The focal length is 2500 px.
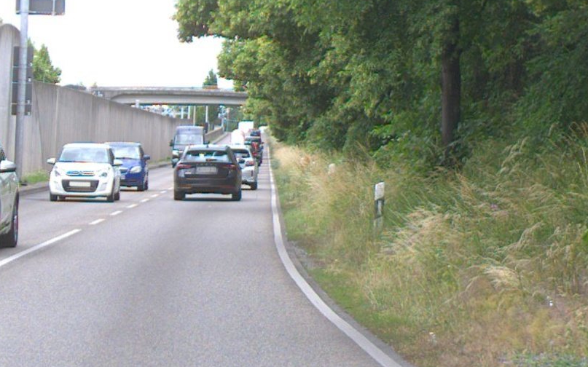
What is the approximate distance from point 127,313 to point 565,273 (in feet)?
13.5

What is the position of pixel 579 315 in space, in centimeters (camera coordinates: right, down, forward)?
(197, 91, 1741)

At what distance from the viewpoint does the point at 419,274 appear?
2445 cm

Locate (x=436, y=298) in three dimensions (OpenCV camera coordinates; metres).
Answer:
(1.29, 1.04, 22.76)

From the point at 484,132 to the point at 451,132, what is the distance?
676mm

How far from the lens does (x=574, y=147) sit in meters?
32.0

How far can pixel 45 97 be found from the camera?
73.6 metres

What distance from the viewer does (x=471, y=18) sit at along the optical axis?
35535 millimetres

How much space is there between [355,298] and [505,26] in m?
12.8

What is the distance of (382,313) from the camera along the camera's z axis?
71.0 feet

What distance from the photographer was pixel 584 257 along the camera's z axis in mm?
19494

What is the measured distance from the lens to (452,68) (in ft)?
127

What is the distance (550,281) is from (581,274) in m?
0.34

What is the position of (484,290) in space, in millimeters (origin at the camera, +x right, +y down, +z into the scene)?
(1598, 895, 21184)

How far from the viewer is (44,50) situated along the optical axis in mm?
73674

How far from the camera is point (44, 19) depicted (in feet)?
242
